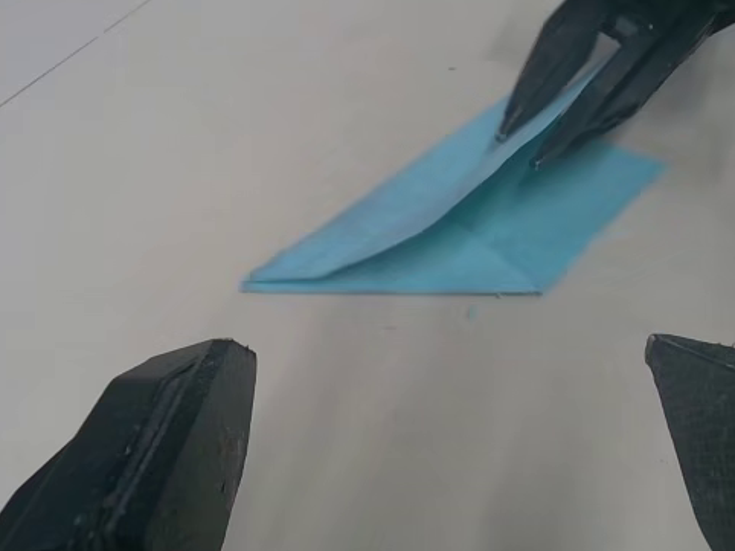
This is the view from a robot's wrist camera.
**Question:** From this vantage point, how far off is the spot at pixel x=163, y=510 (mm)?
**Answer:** It's about 62 millimetres away.

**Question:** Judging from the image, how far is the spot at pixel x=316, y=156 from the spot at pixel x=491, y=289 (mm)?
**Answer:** My estimate is 93 millimetres.

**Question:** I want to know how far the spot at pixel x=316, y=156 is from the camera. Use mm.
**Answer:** I'd say 247 millimetres.

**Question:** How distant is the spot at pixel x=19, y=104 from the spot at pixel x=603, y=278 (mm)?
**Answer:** 271 millimetres

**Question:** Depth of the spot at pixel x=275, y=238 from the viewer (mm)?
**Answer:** 222 millimetres.

